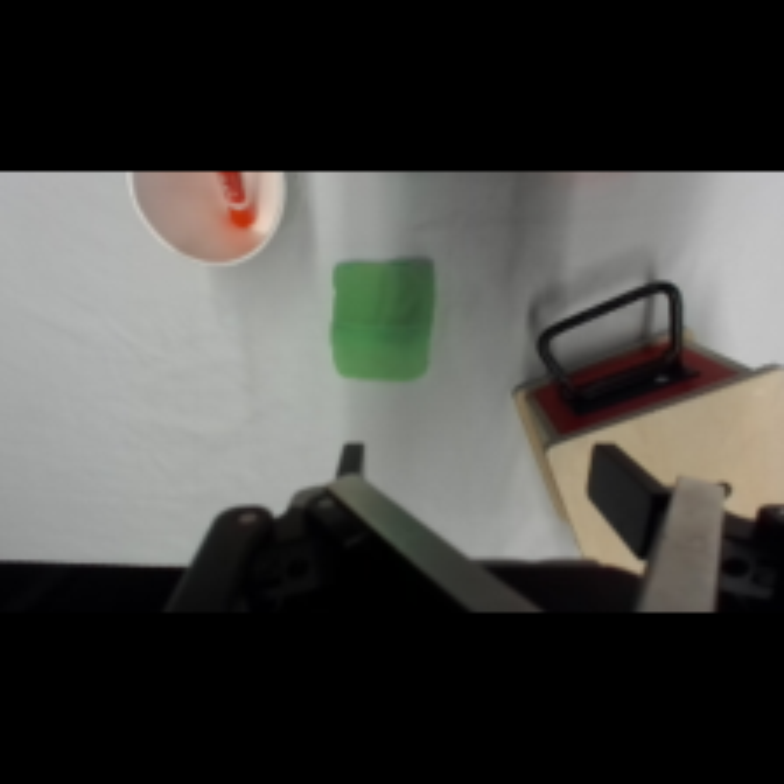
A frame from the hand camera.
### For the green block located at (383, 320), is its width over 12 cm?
No.

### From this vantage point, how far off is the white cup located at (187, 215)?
I'd say 28.0 cm.

